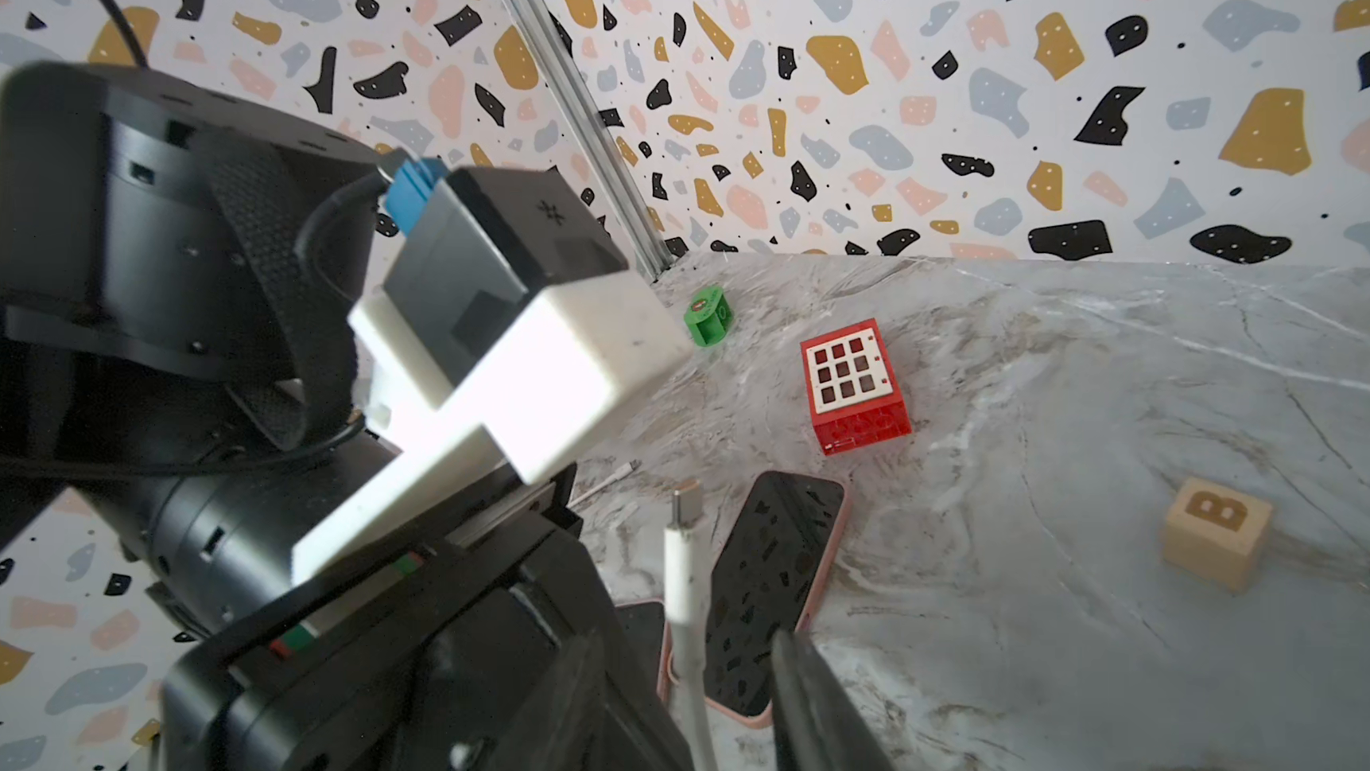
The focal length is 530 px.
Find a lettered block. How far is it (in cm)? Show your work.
Position in the image: (1219, 534)
Edges: (1198, 576), (1229, 488)
Span in the image = √((1229 − 1198)² + (576 − 488)²) = 93 px
Actual span ≈ 4.1 cm
Depth = focal length × actual span / span in the image = 530 × 4.1 / 93 = 23.4 cm
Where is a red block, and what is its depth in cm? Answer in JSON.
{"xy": [854, 387], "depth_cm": 39.0}
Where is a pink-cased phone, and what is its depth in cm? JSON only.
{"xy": [771, 593], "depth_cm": 32.8}
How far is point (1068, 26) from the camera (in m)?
0.363
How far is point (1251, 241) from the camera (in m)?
0.370
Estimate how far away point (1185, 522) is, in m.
0.243
